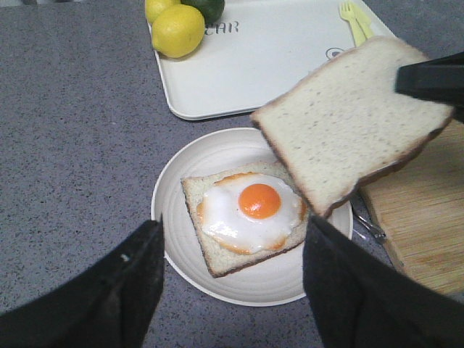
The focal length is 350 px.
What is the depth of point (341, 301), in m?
0.088
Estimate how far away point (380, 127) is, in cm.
27.0
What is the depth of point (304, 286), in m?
0.115
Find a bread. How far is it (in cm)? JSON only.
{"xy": [341, 130], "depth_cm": 26.8}
